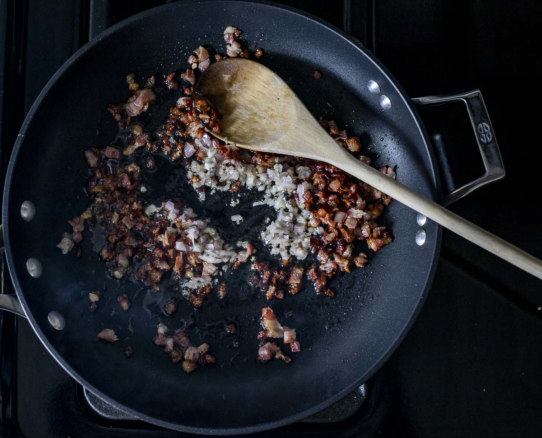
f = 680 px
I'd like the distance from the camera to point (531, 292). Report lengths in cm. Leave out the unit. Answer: 55.3
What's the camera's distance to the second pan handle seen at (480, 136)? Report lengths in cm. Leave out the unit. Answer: 49.4
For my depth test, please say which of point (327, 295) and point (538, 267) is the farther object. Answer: point (327, 295)
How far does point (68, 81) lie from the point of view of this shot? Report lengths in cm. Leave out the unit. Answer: 52.9
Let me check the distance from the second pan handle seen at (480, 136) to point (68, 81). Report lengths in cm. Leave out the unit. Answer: 31.5
